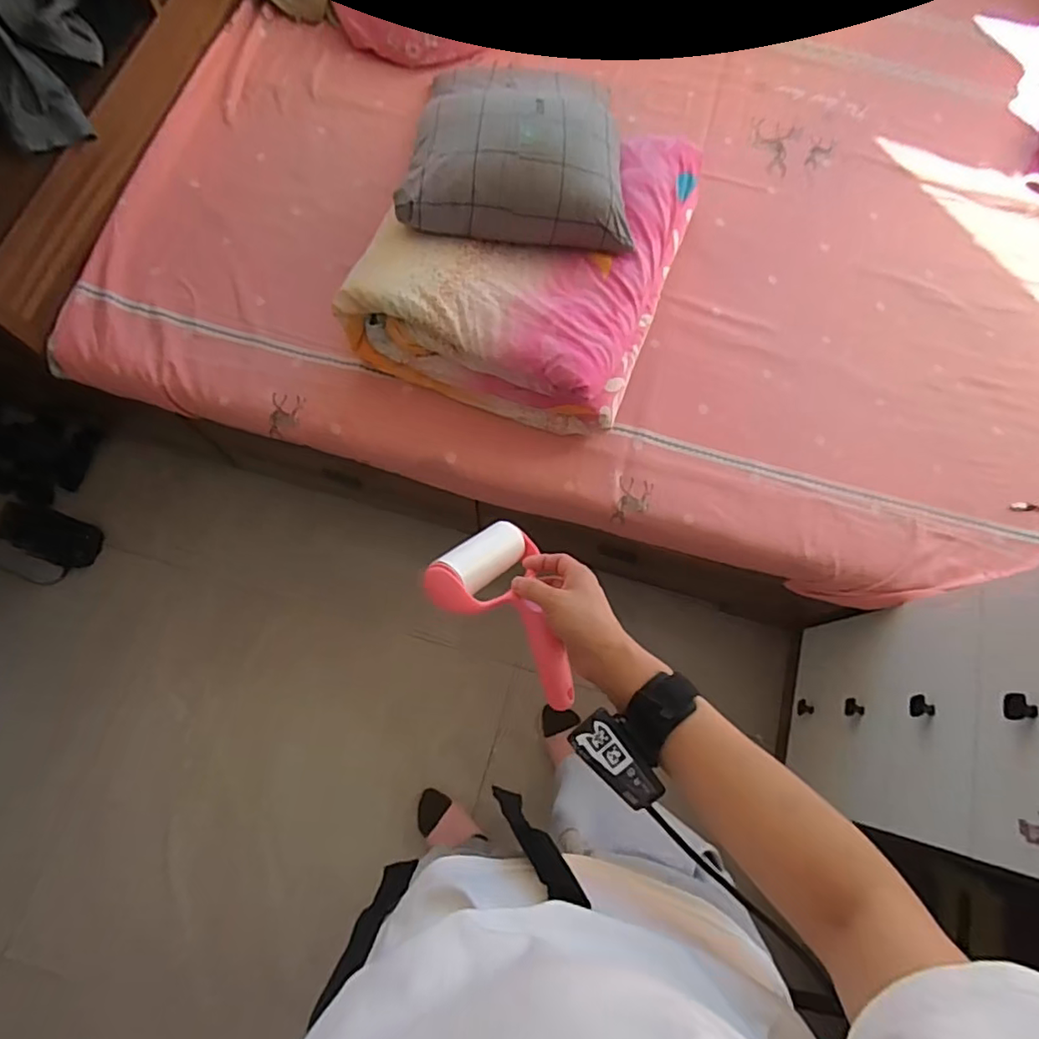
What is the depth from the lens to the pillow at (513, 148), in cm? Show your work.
Opposite edges: (393, 198), (623, 198)
Real span across the line of sight: about 36.0 cm
Apparent span = 623 - 393 = 230 px
Focal length: about 590 px
Distance from the camera = focal length * real span / apparent span = 590 * 36.0 / 230 = 92.3 cm
